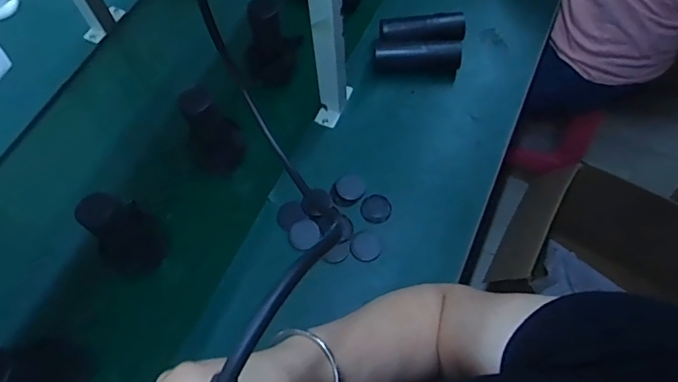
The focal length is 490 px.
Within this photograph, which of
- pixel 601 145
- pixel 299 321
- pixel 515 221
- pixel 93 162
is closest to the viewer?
pixel 299 321

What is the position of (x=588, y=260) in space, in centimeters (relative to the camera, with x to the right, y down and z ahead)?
(77.0, 21.6, 150.6)

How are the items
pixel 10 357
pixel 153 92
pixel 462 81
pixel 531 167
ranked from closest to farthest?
pixel 10 357 < pixel 462 81 < pixel 153 92 < pixel 531 167

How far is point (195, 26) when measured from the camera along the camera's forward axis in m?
1.217

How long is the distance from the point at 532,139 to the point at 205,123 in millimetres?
997

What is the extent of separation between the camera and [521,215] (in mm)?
1292

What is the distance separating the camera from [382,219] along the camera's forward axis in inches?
31.70

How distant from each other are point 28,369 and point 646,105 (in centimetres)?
178.6

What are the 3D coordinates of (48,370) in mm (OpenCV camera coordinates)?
(-422, 260, 705)

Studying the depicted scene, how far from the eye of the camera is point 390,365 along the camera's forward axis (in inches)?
14.71

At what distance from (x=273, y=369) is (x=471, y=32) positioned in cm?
83.5

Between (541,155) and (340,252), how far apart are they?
0.922 meters

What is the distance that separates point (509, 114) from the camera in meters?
0.866

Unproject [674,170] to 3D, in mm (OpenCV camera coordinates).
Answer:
(1114, -69, 1619)

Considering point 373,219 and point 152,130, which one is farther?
point 152,130

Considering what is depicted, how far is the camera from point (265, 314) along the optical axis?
0.594 feet

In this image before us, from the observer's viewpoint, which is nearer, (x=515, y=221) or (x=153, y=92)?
(x=153, y=92)

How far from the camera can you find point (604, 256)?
58.11 inches

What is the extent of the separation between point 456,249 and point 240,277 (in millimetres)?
347

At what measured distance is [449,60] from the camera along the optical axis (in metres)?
0.909

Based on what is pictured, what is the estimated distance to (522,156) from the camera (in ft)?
4.986

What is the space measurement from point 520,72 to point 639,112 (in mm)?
979
